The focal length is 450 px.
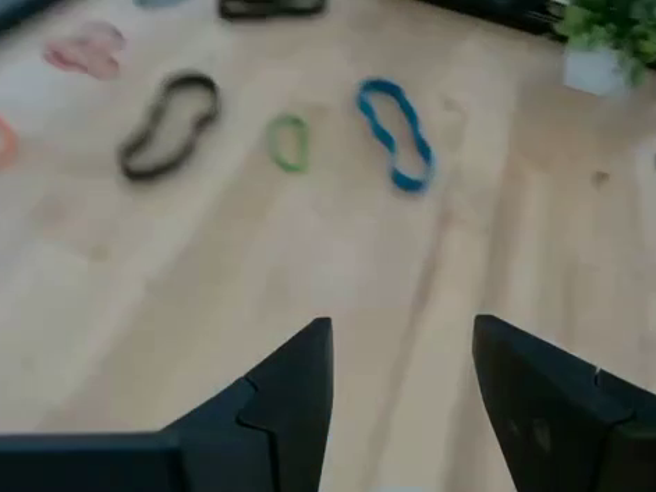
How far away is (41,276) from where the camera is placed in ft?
1.099

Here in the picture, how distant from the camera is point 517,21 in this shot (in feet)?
1.972

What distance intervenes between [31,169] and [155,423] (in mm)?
251

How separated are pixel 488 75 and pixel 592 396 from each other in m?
0.543

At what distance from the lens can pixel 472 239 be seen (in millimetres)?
383

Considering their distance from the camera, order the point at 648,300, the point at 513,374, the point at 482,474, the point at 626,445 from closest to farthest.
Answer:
1. the point at 626,445
2. the point at 513,374
3. the point at 482,474
4. the point at 648,300

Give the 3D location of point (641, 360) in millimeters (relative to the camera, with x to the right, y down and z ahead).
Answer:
(239, 87, 325)

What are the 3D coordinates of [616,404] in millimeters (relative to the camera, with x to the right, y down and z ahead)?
(40, 22, 60)

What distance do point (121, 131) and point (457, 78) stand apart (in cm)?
36.6

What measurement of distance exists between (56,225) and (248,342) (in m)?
0.182

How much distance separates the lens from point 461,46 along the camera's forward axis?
1.849 feet

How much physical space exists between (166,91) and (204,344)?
0.282 metres

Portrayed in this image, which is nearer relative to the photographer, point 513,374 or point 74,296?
point 513,374

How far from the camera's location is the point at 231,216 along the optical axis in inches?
14.93

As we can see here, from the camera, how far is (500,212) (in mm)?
404

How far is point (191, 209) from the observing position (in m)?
0.380

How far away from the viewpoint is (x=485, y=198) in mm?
412

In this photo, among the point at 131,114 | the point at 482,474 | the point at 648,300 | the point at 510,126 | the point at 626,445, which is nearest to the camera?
the point at 626,445

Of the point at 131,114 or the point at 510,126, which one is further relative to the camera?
the point at 510,126

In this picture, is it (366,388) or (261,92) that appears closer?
(366,388)

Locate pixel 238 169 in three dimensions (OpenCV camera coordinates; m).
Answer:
(-0.079, -0.069, 0.411)

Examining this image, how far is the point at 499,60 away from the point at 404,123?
192 millimetres

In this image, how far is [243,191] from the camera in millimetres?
396
